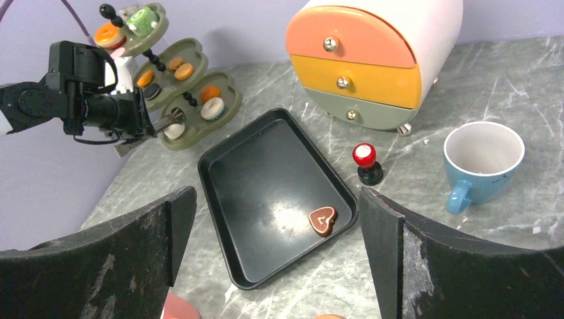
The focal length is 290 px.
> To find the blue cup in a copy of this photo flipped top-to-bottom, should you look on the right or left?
right
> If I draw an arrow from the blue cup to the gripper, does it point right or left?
left
